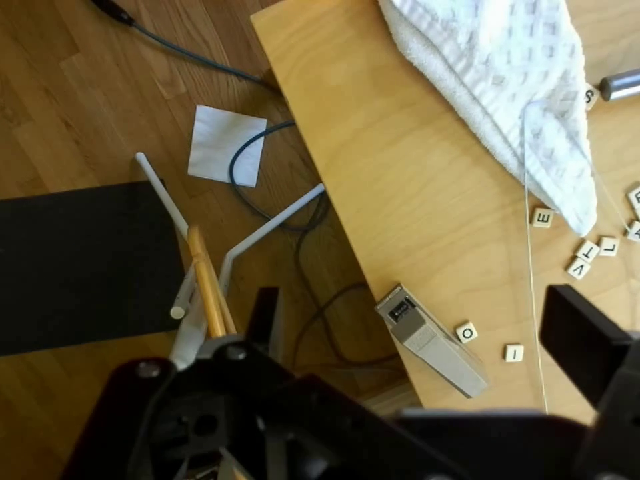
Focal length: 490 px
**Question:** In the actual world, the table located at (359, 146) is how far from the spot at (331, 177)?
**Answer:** About 38 millimetres

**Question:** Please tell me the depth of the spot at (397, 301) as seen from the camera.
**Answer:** About 477 millimetres

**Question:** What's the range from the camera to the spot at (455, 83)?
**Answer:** About 418 millimetres

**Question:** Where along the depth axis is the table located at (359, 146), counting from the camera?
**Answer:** About 442 millimetres

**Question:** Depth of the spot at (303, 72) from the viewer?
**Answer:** About 418 millimetres

